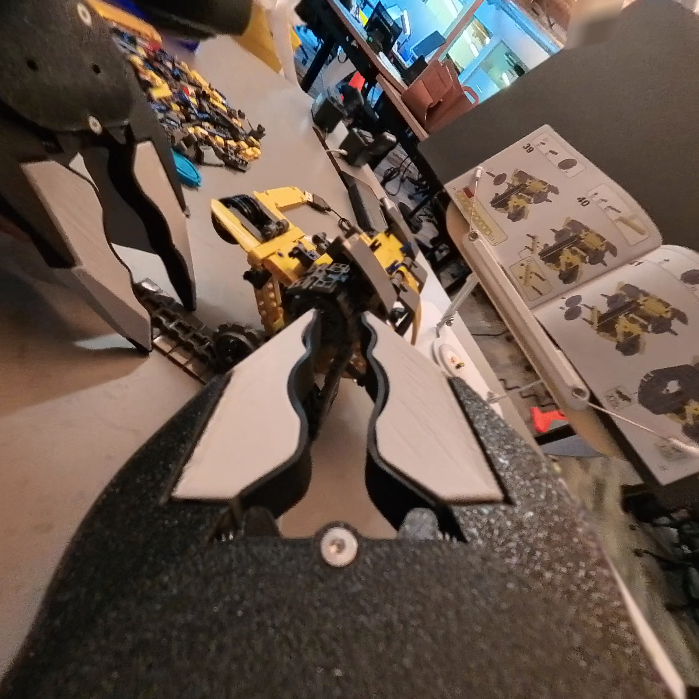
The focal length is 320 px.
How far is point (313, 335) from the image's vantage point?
0.392 ft

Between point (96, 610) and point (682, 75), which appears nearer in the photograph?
point (96, 610)

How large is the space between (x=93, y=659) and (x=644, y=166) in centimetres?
47.4

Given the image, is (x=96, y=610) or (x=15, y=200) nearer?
(x=96, y=610)

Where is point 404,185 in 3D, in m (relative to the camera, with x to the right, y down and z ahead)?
(0.697, -2.117, 4.062)

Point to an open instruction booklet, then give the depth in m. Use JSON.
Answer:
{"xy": [581, 253], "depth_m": 0.317}

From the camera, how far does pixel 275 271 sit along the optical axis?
0.20 m

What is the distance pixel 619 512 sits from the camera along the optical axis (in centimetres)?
317.9

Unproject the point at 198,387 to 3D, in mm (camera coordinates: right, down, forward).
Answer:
(-99, 25, 206)

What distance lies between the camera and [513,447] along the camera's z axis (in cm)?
7.4

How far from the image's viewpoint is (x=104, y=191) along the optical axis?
0.18 m

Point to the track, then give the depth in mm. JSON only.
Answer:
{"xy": [180, 331], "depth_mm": 214}

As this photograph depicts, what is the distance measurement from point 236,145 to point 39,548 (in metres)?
0.41

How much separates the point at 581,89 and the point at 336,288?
422 millimetres

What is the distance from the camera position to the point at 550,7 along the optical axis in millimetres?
4858

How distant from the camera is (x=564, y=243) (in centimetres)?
32.3

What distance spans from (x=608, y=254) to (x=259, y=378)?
0.37 metres

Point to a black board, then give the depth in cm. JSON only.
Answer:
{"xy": [622, 89], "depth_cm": 33.8}

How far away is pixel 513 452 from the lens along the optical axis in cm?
7.4

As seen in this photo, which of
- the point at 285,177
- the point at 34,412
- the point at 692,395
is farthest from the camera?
the point at 285,177
